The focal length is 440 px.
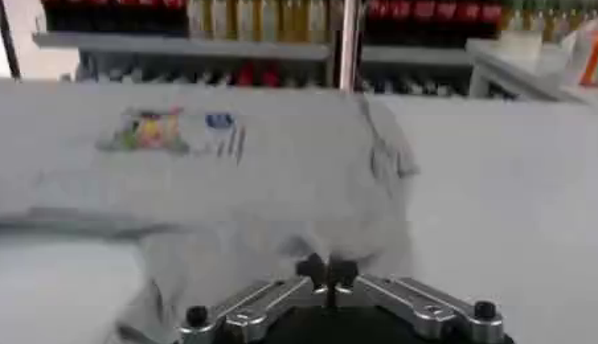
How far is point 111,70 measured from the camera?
1.47 meters

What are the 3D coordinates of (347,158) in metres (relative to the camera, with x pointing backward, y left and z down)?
(-0.442, -0.049, -0.014)

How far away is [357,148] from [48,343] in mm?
325

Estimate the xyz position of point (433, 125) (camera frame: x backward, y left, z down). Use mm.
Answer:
(-551, -171, -60)

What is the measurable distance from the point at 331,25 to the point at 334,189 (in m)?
1.05

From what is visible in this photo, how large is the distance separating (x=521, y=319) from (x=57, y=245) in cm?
30.2

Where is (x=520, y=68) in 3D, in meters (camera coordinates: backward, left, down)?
(-0.913, -0.473, -0.221)

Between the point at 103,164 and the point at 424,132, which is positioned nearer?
the point at 103,164

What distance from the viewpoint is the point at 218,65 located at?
158.1 cm

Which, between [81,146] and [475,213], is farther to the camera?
[81,146]

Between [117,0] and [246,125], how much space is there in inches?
39.90

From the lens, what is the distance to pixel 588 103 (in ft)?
2.30

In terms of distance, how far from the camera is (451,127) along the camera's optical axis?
1.783ft

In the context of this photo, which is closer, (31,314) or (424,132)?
(31,314)

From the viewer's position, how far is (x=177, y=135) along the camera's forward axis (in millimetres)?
481

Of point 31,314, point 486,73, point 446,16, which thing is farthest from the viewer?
point 446,16

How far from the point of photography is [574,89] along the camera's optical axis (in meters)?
0.77

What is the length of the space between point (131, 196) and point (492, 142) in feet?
1.30

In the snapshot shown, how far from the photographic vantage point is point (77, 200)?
13.82 inches

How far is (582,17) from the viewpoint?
1326mm

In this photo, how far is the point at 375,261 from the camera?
29.5 centimetres

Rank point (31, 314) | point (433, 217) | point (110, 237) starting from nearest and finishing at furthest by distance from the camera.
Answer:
point (31, 314) < point (110, 237) < point (433, 217)

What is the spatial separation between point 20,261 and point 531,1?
1.48m
